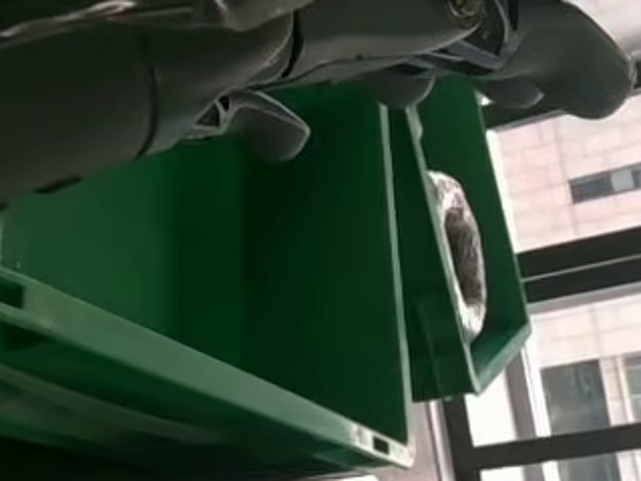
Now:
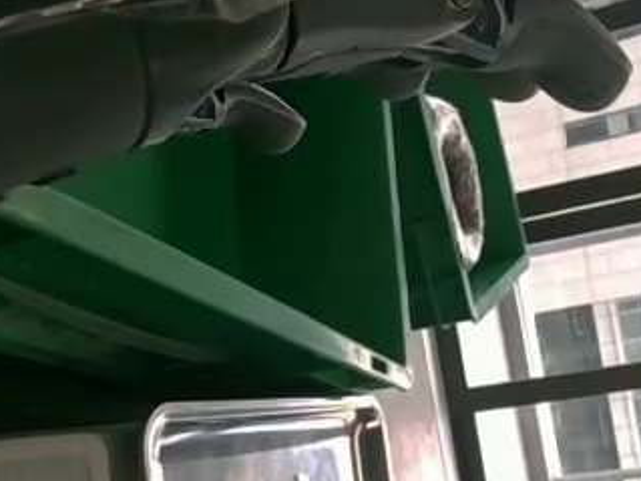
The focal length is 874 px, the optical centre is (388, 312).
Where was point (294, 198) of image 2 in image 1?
[299, 275]
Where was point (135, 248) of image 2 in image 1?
[144, 346]
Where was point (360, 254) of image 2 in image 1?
[364, 332]
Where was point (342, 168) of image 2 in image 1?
[346, 246]
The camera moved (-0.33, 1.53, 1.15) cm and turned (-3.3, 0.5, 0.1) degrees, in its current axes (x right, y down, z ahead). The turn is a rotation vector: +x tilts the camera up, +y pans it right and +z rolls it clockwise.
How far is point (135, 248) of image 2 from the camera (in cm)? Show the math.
In image 1: (144, 346)
Lens distortion: small
Corrected for the turn = (144, 346) rotated by (3.3, -0.5, -0.1) degrees = (136, 296)
Shift in y = 296 - 248 = 48 px
Pixels from centre = 296 - 312 = -16 px
Depth = (focal length × move down - pixels from centre × move ahead) / shift = (874 × 1.53 - (-16) × 1.15) / 48 = (1337.22 - (-18.4)) / 48 = 1355.62 / 48 = 28.2 cm
